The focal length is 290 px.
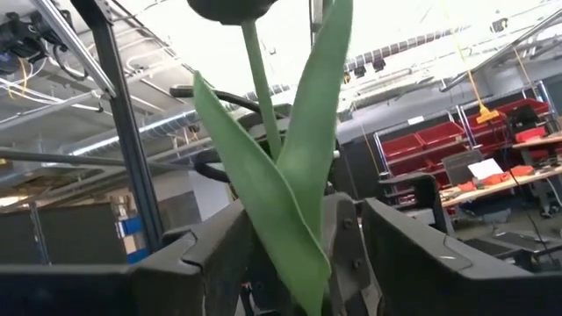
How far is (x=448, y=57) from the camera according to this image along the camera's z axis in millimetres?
4271

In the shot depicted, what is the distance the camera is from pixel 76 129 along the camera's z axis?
3.701 m

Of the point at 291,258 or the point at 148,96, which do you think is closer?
the point at 291,258

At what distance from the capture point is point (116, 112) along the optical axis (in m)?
0.627

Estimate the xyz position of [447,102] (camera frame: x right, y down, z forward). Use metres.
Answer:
(2.599, -0.898, 4.412)

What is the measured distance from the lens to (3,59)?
2.221 meters

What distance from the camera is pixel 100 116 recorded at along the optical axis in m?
3.658

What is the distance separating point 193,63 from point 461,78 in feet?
13.331

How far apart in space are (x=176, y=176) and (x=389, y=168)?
11.249 ft

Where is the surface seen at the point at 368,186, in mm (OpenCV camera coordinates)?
(1303, 409, 4264)

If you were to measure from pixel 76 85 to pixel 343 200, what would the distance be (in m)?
3.780

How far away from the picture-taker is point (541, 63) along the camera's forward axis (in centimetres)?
420.8

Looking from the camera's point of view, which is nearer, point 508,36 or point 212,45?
point 212,45

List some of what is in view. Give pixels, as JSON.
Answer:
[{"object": "dark-headed tulip", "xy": [264, 105]}]

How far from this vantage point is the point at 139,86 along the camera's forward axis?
3.464m

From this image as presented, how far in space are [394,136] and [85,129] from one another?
4.383m

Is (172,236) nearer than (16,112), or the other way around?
(172,236)

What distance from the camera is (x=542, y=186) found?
10.691 ft
